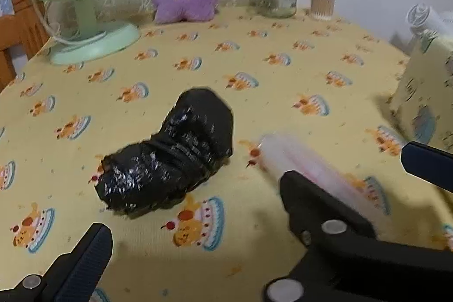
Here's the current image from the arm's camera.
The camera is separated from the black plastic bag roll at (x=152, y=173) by 15 cm.
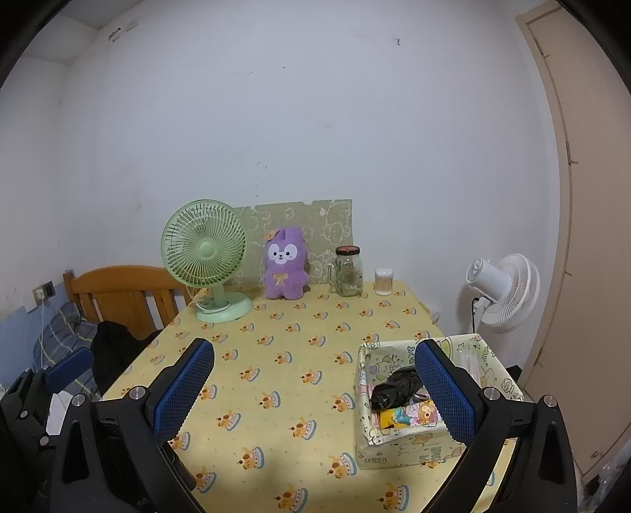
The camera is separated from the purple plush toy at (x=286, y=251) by 71 cm.
